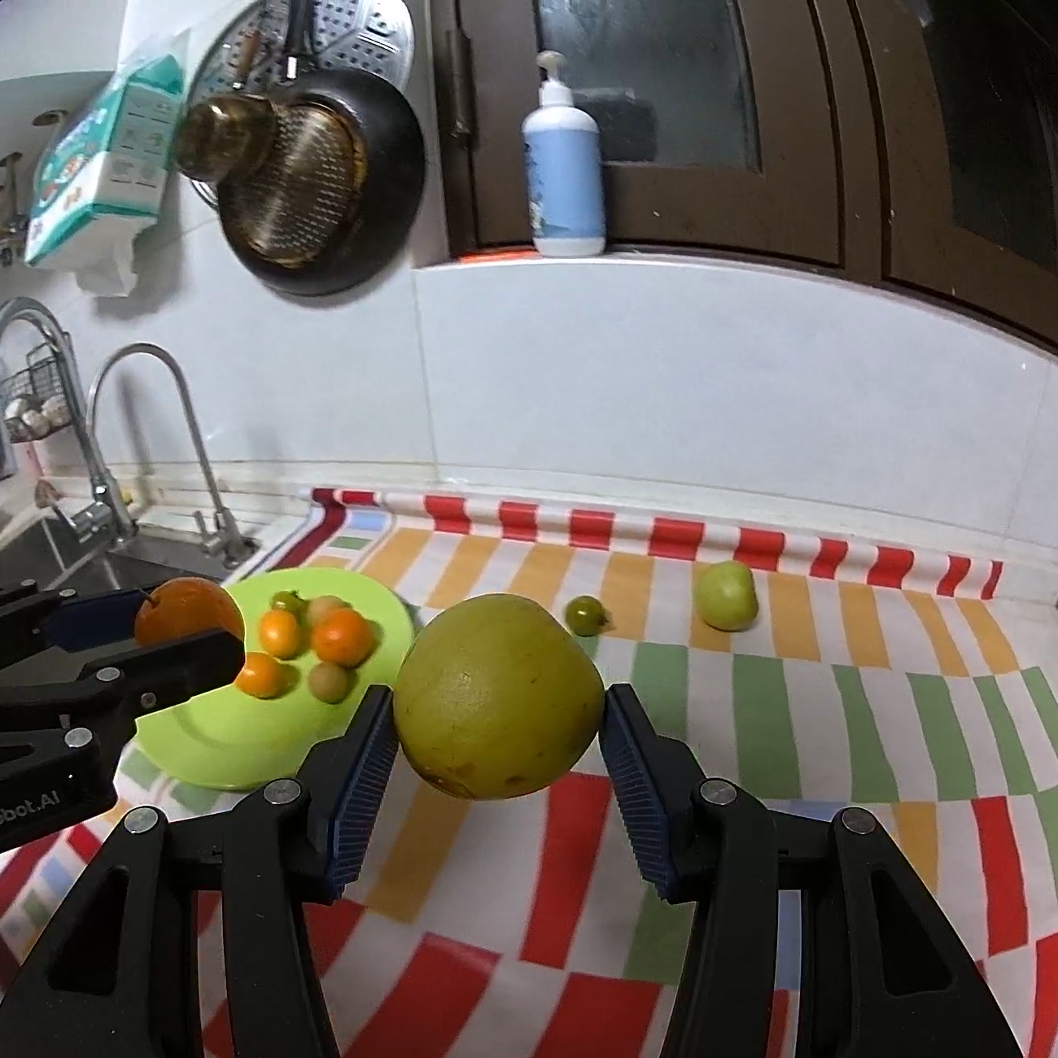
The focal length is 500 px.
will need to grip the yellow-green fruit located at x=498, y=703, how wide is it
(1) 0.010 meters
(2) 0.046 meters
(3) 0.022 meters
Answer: (2)
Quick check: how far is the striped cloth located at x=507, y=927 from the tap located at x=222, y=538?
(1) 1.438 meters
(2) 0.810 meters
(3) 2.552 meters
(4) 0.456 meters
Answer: (4)
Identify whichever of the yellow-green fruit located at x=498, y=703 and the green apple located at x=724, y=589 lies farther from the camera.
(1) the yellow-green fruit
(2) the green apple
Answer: (2)
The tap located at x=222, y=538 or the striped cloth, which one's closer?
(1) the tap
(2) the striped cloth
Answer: (2)
